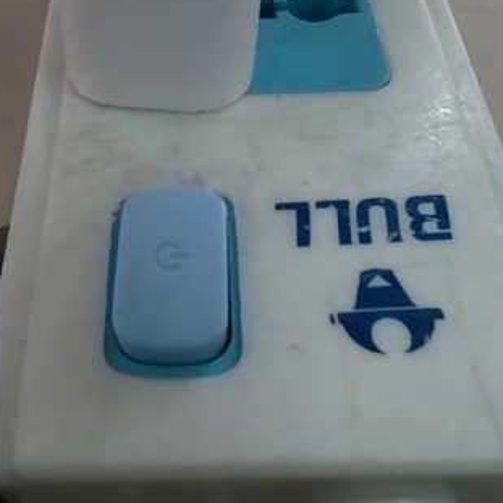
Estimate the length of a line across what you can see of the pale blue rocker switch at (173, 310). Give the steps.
Physical size ≈ 2.0 cm
Opposite edges: (173, 188), (173, 377)
Apparent size = 377 − 188 = 189 px
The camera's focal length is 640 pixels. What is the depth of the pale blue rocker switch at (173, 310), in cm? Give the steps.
Depth = focal length × physical size / apparent size = 640 × 2.0 / 189 = 6.8 cm
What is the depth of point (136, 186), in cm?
7.4
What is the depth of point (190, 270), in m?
0.064
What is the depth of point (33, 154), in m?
0.078
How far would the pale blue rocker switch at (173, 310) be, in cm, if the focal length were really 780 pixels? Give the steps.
Depth = focal length × physical size / apparent size = 780 × 2.0 / 189 = 8.3 cm
